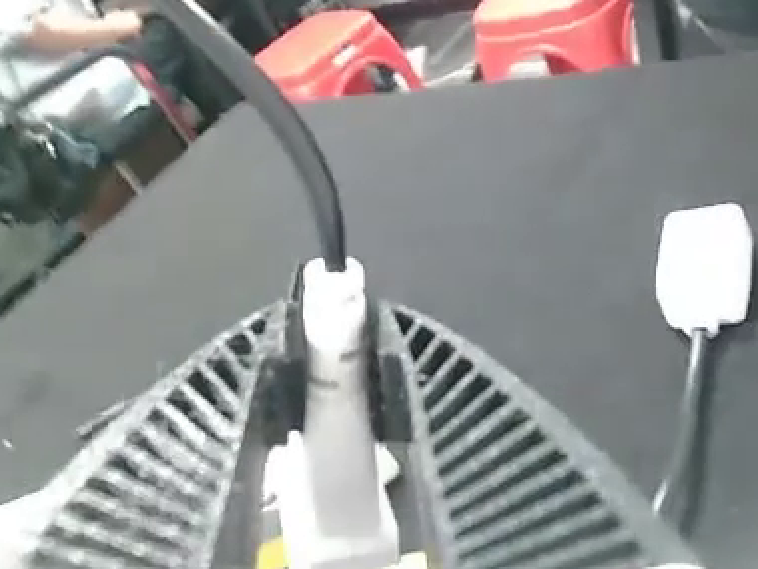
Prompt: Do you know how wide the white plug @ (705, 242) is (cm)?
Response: The white plug @ (705, 242): about 3.3 cm.

